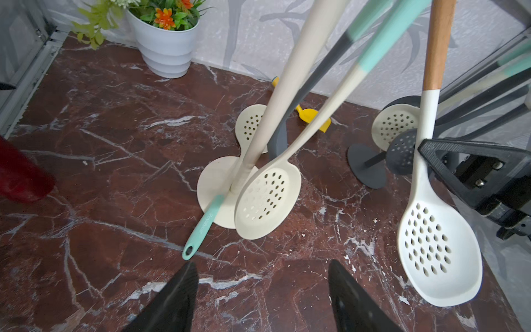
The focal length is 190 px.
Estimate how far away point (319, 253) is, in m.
0.377
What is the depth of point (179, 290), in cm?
7.6
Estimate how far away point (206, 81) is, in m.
0.468
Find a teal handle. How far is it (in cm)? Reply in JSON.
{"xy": [367, 59], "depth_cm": 9.9}
